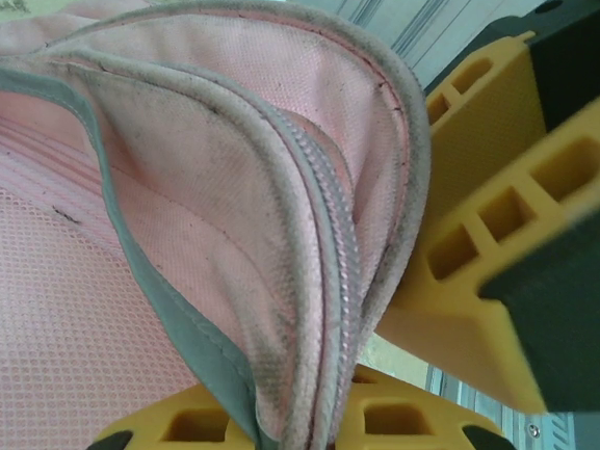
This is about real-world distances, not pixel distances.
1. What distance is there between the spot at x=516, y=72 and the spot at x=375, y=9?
~57.8 cm
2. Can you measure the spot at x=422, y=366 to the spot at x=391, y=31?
~47.8 cm
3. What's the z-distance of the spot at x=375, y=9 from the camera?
~58.4 cm
